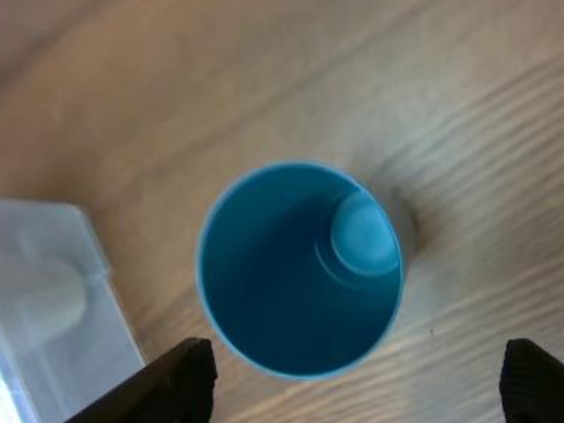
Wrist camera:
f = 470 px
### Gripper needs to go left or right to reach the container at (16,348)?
left

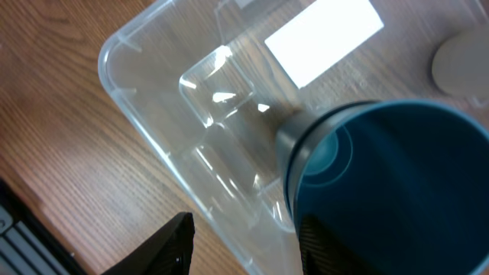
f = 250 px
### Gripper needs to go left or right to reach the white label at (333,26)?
right

